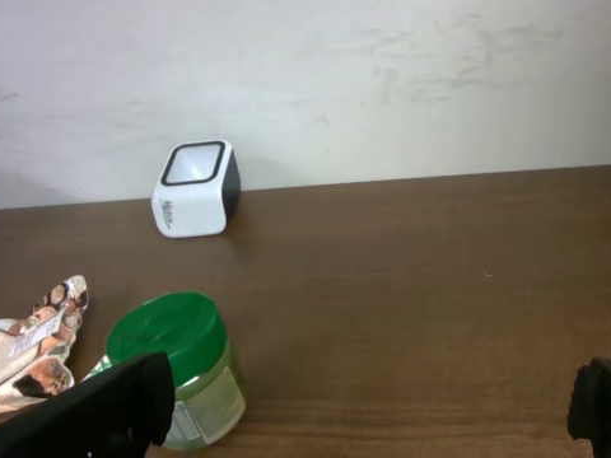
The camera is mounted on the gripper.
Are my fingertips within 58 centimetres of the barcode label at pixel column 46, row 328? Yes or no? yes
